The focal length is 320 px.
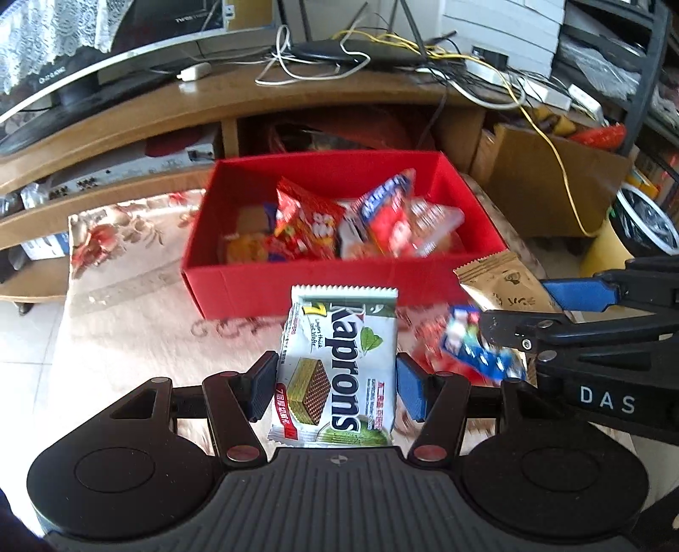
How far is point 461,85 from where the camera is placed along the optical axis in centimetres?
39.8

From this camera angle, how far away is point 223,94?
34.7cm

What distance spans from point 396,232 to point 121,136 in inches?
13.52

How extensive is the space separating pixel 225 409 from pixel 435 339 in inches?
9.24

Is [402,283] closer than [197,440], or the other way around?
[197,440]

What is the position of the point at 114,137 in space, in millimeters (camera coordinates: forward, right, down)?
(285, -275, -182)

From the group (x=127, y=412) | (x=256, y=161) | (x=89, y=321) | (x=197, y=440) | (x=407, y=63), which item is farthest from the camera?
(x=407, y=63)

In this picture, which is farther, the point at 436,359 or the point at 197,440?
the point at 436,359

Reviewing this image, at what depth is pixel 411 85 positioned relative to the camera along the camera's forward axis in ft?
1.279

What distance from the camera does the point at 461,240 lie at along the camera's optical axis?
0.341 metres

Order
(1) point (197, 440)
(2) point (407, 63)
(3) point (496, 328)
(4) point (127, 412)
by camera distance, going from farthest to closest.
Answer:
(2) point (407, 63) → (1) point (197, 440) → (3) point (496, 328) → (4) point (127, 412)

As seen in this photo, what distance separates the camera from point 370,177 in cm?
38.4

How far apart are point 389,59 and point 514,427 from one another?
0.549 metres

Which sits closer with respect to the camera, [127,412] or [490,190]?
[127,412]

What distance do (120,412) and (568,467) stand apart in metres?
0.112

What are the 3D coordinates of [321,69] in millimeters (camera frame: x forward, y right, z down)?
(427, -30, -351)

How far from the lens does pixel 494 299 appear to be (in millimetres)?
153

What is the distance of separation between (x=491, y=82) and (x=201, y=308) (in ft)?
2.197

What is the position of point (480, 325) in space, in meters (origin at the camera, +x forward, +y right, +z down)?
(0.151, 0.073, 0.020)

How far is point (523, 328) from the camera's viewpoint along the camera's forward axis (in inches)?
4.88

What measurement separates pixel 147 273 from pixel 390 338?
11.47 inches

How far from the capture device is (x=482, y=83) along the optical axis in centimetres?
49.4

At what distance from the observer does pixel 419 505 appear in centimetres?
4.5
